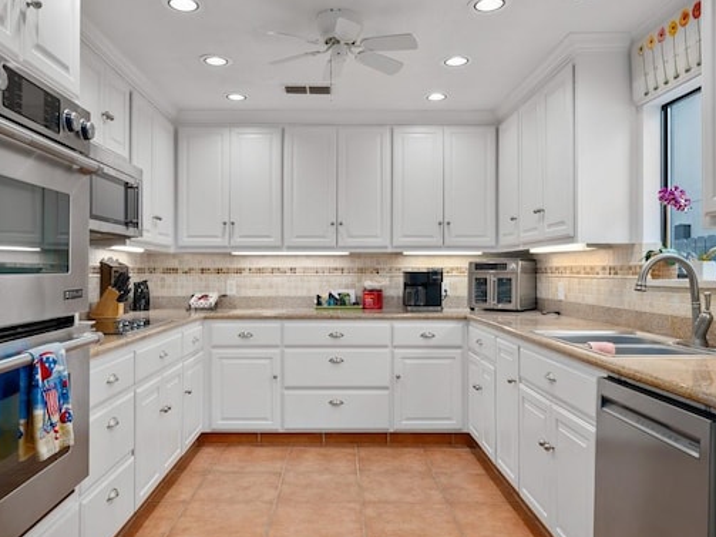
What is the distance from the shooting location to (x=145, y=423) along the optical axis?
2.67m

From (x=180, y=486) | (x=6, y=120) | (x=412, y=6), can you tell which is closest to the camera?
(x=6, y=120)

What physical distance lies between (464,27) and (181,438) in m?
2.80

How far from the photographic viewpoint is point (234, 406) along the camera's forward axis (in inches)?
152

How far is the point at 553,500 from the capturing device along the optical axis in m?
2.33

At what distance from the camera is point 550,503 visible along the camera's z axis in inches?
93.0

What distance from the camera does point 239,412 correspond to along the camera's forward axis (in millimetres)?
3871

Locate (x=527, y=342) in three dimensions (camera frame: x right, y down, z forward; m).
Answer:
(0.81, 0.36, 2.68)

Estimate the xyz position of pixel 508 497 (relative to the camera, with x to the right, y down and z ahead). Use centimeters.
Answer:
(82, 125, 303)

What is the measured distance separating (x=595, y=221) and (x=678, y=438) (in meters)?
1.68

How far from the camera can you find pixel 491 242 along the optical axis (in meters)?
4.26

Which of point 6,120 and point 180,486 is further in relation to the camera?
point 180,486

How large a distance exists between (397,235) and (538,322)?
1.37m

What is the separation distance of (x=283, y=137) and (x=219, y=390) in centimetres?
195

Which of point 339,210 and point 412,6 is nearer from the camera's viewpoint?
point 412,6

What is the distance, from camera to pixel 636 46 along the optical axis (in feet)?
9.51

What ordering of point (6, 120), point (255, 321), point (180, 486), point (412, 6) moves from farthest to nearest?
point (255, 321)
point (180, 486)
point (412, 6)
point (6, 120)

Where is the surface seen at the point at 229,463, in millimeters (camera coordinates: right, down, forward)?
(-828, 1258, 3530)

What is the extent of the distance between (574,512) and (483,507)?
0.86 meters

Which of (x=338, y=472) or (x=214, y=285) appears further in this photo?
(x=214, y=285)

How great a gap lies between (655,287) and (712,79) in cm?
123

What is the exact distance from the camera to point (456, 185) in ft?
14.0

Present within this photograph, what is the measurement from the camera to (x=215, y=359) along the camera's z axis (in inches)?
152
